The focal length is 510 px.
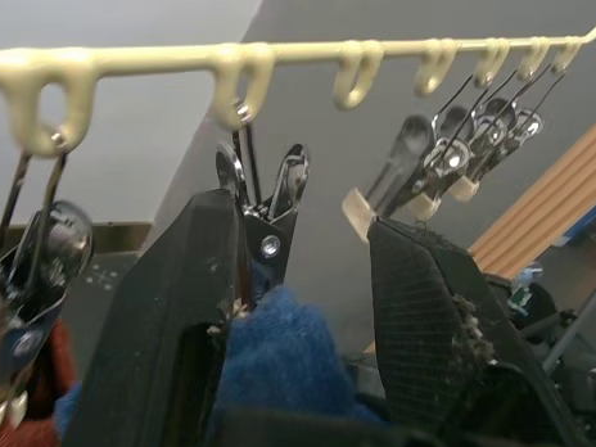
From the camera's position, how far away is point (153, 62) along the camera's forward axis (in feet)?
0.308

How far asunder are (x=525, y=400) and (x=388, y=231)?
0.040m

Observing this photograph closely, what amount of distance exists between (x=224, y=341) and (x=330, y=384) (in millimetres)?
52

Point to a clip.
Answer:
(265, 210)

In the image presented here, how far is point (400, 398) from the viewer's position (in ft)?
0.264

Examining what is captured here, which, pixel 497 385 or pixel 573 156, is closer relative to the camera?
pixel 497 385

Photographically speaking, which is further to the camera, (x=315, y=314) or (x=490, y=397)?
(x=315, y=314)

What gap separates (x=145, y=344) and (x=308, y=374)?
0.183 ft

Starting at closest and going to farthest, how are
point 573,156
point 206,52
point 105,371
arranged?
point 105,371 < point 206,52 < point 573,156

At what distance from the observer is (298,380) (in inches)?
4.31

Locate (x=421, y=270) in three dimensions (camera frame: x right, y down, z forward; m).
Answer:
(0.020, 0.007, 0.084)

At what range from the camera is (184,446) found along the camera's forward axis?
0.065 metres

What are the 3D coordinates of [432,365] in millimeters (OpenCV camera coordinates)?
(19, 20, 75)

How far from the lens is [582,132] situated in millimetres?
450

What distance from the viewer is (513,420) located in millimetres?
68

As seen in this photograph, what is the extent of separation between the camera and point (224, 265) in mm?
75

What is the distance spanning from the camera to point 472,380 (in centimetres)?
6.8
